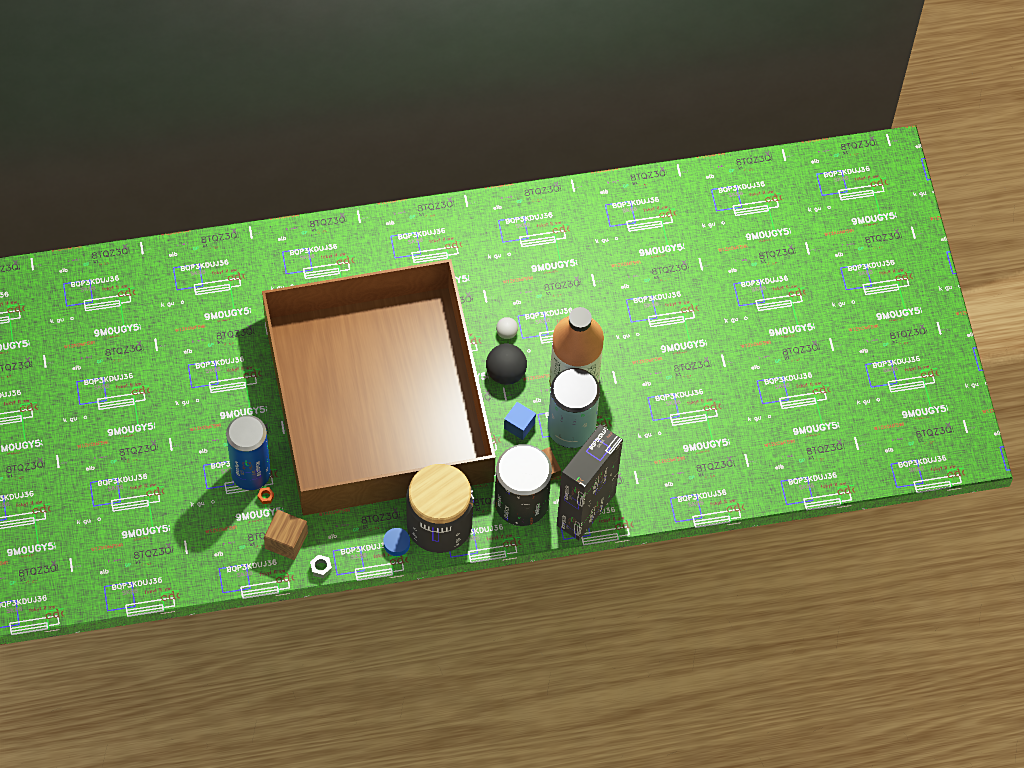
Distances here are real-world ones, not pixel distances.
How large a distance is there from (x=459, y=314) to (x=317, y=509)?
0.33 metres

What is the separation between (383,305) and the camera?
4393mm

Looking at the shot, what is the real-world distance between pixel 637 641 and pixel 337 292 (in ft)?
3.36

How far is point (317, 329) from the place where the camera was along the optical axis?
4374 millimetres

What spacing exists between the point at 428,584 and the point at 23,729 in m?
0.69

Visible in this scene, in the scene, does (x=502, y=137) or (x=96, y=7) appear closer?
(x=96, y=7)

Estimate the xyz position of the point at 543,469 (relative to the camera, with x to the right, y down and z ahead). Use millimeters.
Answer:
(42, 113, 4172)

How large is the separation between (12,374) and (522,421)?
704 mm

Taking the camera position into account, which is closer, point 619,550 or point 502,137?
point 502,137

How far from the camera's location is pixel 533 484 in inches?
163.86

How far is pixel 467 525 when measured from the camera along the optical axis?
4196 mm

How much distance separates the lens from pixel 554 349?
423.6 cm

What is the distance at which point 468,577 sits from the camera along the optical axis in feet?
16.87

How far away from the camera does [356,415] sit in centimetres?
431.8

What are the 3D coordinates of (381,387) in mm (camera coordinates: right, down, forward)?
(-179, 5, 4338)

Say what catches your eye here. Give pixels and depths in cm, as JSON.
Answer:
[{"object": "can", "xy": [573, 407], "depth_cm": 420.0}, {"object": "bin", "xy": [376, 384], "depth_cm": 433.9}]

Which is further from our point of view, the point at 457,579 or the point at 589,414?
the point at 457,579

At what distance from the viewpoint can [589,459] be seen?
410.8 cm
